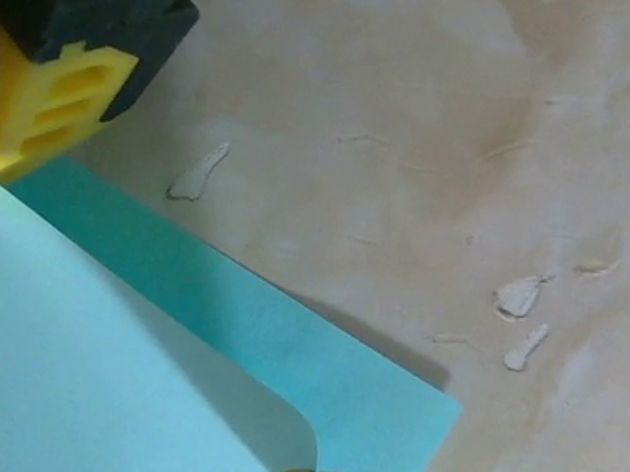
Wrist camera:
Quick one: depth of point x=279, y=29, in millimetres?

137mm

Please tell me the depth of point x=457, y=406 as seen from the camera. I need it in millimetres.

121mm

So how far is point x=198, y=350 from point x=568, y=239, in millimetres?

78mm

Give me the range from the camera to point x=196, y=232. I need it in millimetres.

136mm

